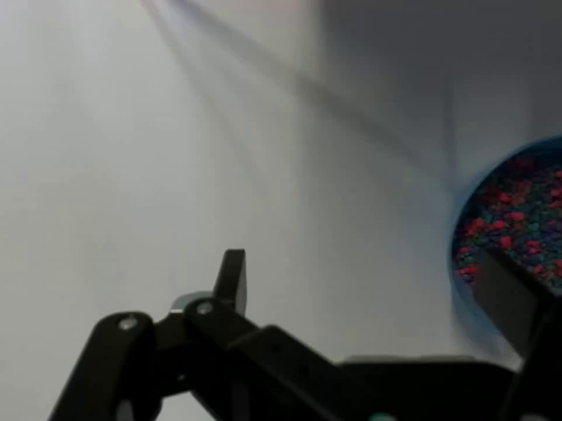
Input: Depth reading at the point at (355, 273)? (Unit: cm) Round it.
Output: approximately 41 cm
Input: Estimate the camera's range to the point at (271, 107). (Unit: cm) Round it.
Output: approximately 36 cm
Input: Can you measure the point at (288, 314) to the point at (85, 114)? (Unit: cm) Round it.
Output: approximately 26 cm
Input: The point at (288, 314): more than 69 cm from the lens or not?
Output: no
Input: distance the point at (271, 107) and the point at (359, 400)
(Unit: cm) Round it.
Output: approximately 31 cm
Input: Is the point at (359, 400) out past 3 cm from the camera?
Output: yes
Input: How far is the point at (355, 273) away from the point at (230, 203)? (Unit: cm) Round it.
Output: approximately 13 cm
Input: Need depth of the point at (230, 203) from the camera. (Unit: cm) Round it.
Output: approximately 38 cm
